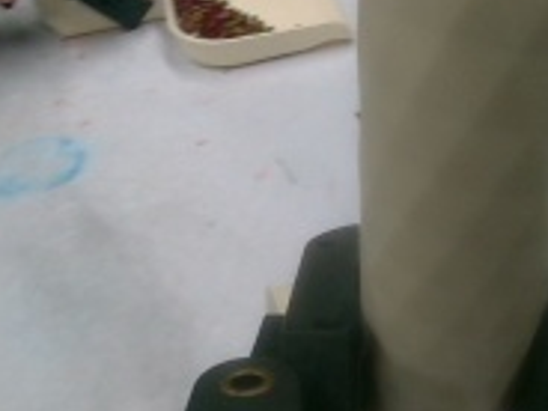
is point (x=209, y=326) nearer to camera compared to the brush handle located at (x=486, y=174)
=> no
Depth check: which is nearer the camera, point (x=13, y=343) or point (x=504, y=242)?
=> point (x=504, y=242)
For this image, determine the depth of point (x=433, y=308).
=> 75 mm
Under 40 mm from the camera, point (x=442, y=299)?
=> no
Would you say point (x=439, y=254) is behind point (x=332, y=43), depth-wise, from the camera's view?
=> no
